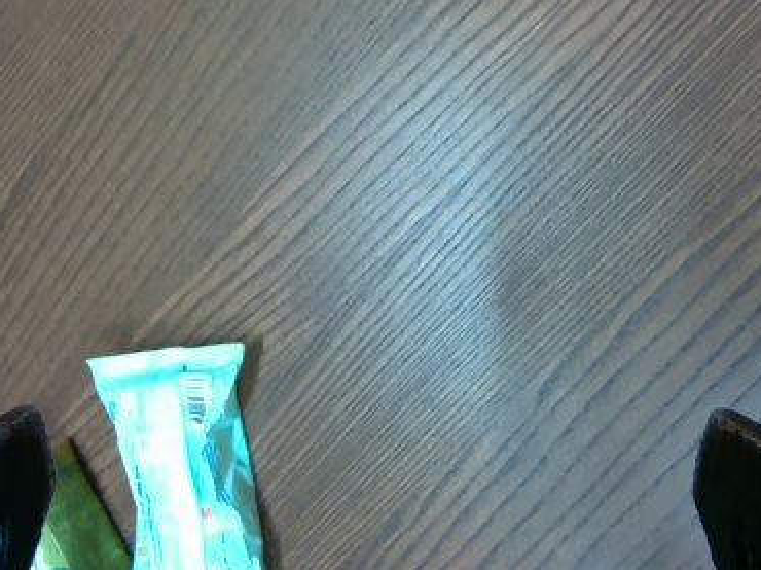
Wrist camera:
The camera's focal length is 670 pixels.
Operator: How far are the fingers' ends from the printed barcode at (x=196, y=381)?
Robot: 25.7 cm
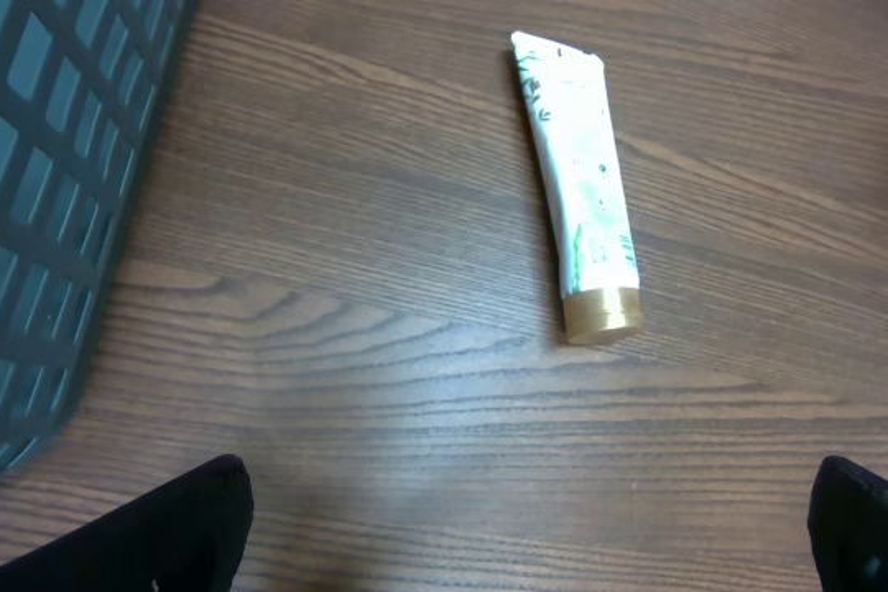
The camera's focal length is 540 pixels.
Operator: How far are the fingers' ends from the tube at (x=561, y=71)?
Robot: 32.0 cm
